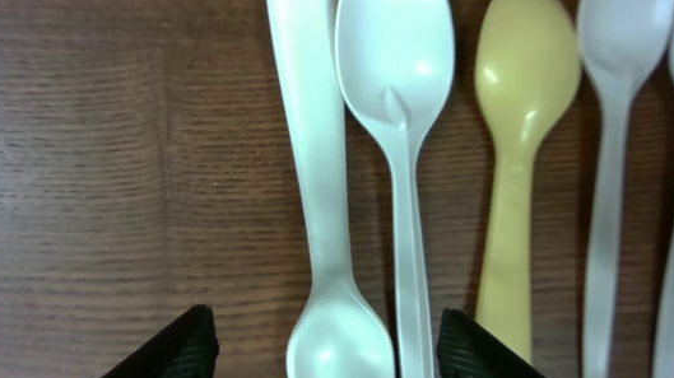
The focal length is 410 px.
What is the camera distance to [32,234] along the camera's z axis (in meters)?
0.122

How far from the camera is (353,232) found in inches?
5.31

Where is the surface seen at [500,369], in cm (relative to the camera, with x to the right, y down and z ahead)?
(2.6, 2.9, 6.7)

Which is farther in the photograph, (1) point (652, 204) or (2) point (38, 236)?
(1) point (652, 204)

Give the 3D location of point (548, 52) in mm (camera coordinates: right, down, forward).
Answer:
(66, -43, 129)

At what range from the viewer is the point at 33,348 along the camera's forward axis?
124mm

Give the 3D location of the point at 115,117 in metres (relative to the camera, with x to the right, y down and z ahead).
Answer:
(-0.068, -0.022, 0.124)

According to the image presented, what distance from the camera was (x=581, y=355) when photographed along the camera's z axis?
14.8 centimetres

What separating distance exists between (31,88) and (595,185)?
0.611ft

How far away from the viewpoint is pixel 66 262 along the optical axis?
0.124 m

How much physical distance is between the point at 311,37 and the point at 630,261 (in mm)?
134

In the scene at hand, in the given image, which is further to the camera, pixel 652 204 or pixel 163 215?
pixel 652 204

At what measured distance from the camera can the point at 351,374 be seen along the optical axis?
13.0cm

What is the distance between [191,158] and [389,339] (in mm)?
84

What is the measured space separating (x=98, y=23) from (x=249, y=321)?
10.3 cm

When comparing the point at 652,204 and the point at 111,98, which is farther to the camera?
the point at 652,204

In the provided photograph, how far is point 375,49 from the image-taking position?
12.2 cm

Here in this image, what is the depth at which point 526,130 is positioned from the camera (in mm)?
131

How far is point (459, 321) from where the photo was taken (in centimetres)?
8.5

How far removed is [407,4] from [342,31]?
2.1cm

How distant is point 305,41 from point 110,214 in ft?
0.261
